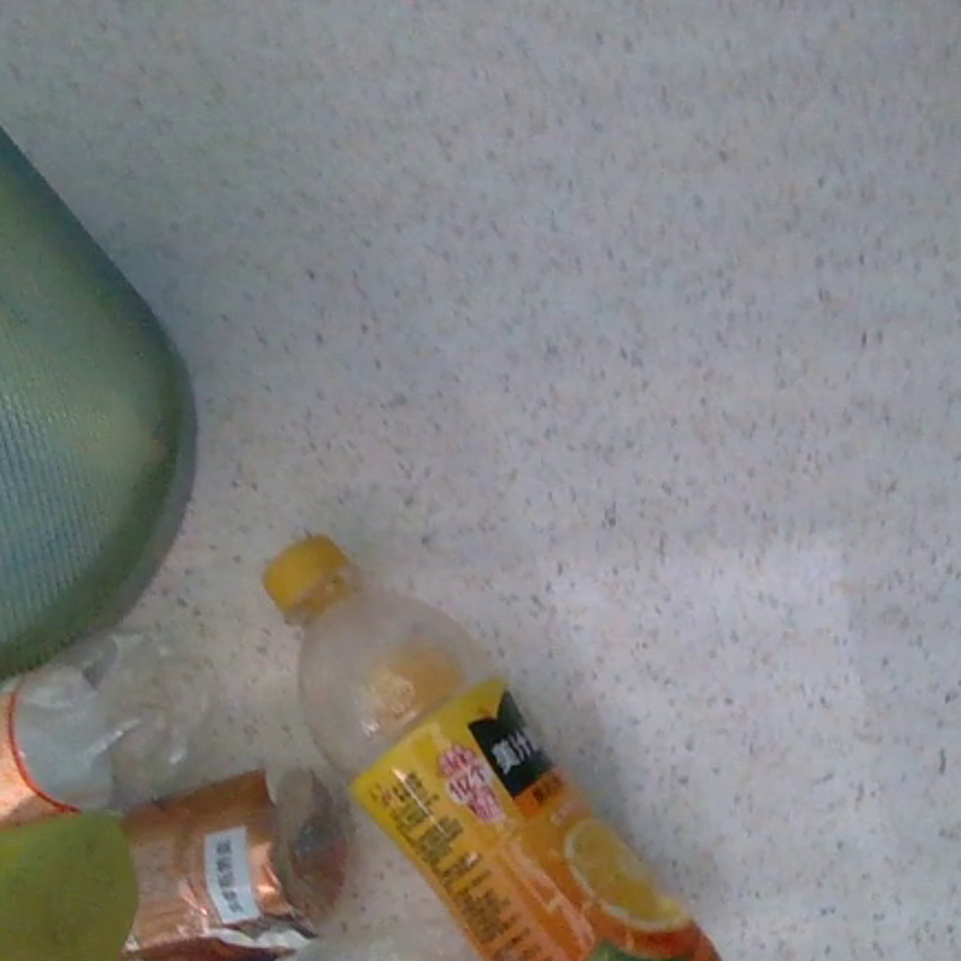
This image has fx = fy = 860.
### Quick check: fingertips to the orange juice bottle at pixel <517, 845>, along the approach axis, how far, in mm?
Estimated 124 mm.

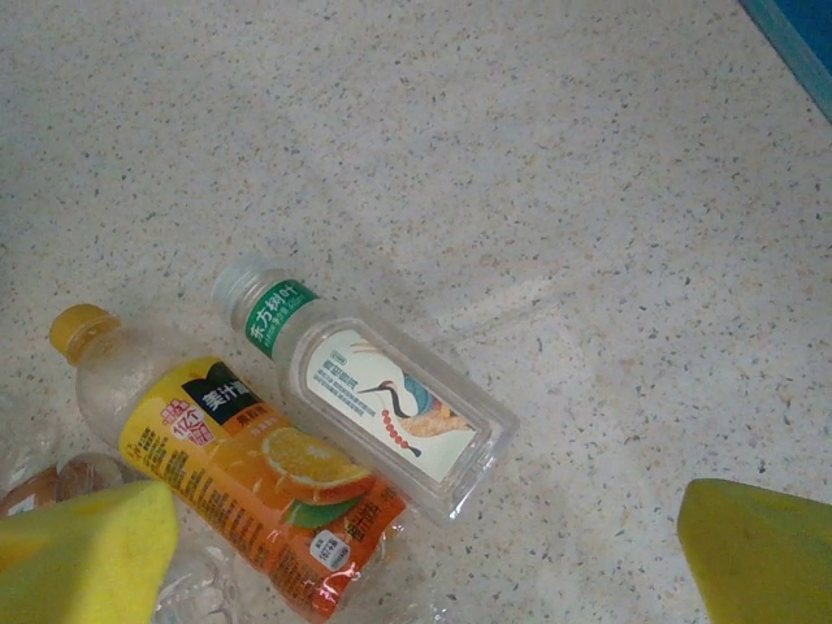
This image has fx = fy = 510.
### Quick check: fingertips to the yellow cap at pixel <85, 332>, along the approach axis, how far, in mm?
Estimated 158 mm.

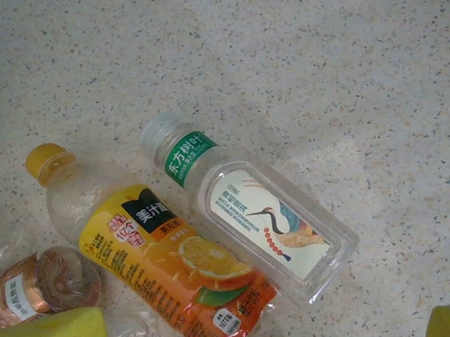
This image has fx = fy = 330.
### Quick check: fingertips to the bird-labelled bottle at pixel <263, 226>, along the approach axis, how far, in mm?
Estimated 99 mm.

